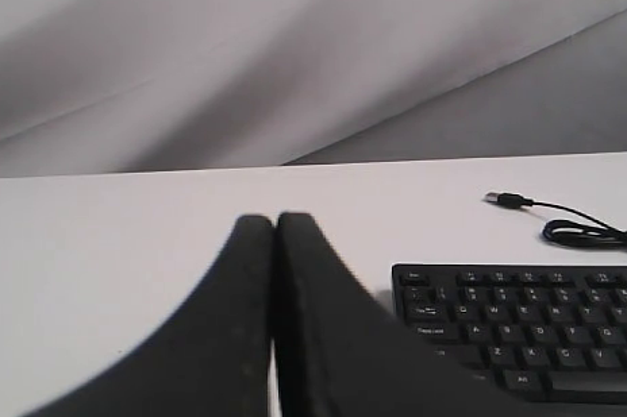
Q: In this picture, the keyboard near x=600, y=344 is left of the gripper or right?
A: Right for the keyboard near x=600, y=344.
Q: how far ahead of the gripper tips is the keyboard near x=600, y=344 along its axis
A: 14.6 cm.
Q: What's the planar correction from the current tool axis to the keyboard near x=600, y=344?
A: You'd move 14.8 cm right and 13.3 cm down.
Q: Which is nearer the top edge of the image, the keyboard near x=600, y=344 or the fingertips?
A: The fingertips are closer to the top edge than the keyboard near x=600, y=344.
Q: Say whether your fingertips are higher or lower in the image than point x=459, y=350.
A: In the image, the fingertips appear higher than point x=459, y=350.
